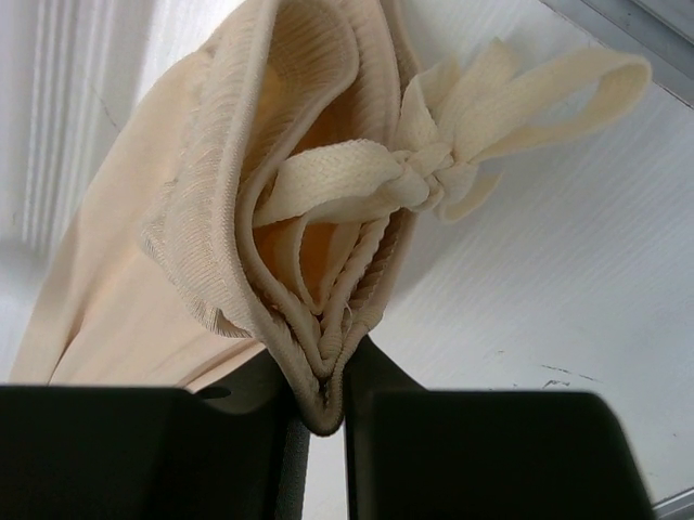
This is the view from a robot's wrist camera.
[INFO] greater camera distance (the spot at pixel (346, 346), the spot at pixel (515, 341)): The spot at pixel (515, 341)
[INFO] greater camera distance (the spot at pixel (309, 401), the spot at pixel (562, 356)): The spot at pixel (562, 356)
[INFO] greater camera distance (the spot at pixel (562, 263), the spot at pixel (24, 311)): The spot at pixel (24, 311)
